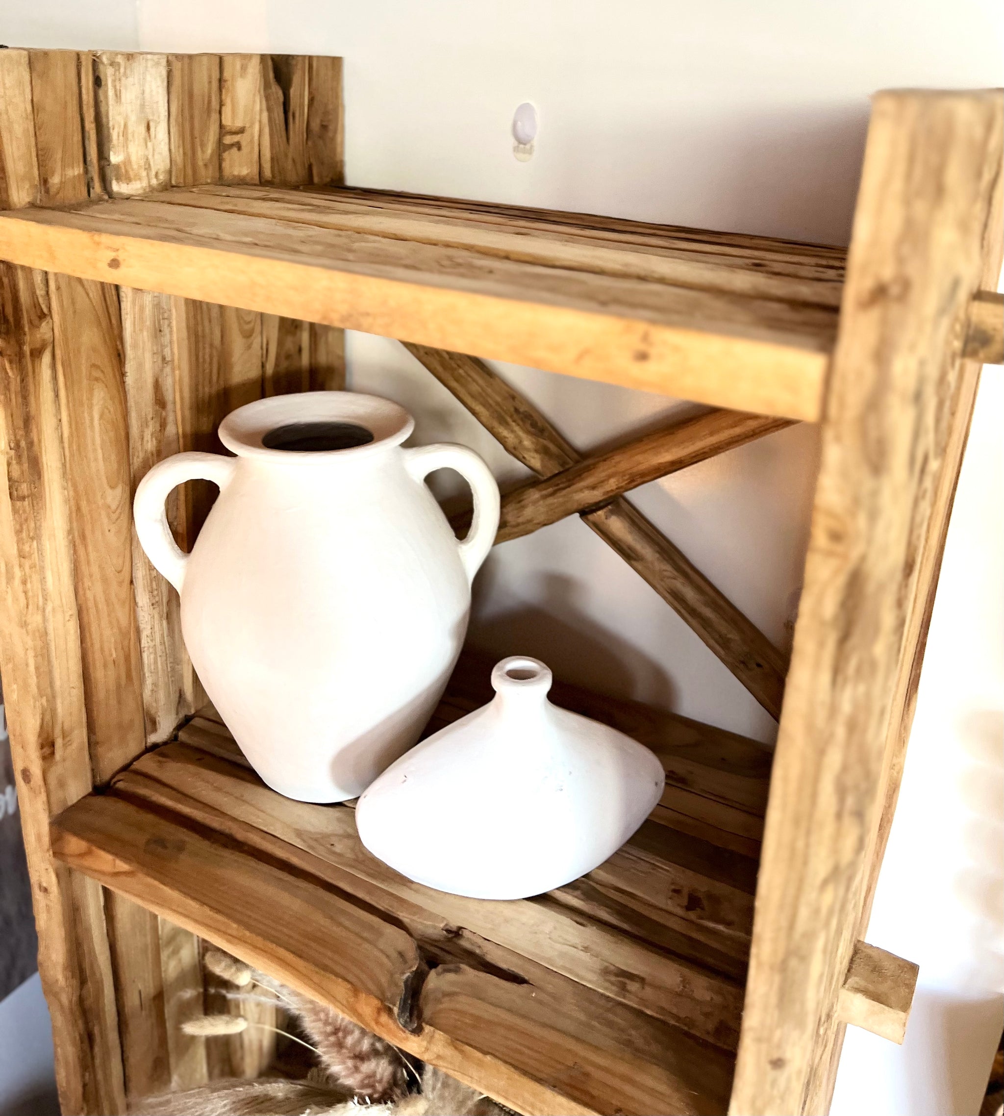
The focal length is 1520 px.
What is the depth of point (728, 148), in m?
1.018
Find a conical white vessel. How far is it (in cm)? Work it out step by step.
Position in the image: (510, 795)
Edges: (361, 835), (655, 757)
Span in pixels = √((655 - 361)² + (835 - 757)²) = 304 px
Physical span ≈ 20.0 cm
Depth = focal length × physical span / span in pixels = 1520 × 20.0 / 304 = 100.0 cm
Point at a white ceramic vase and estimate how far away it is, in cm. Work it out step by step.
Position in the image: (322, 583)
Edges: (316, 392), (329, 800)
Span in pixels = √((329 - 316)² + (800 - 392)²) = 408 px
Physical span ≈ 27.5 cm
Depth = focal length × physical span / span in pixels = 1520 × 27.5 / 408 = 102.5 cm
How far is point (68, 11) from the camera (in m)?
1.233
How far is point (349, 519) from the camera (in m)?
1.008
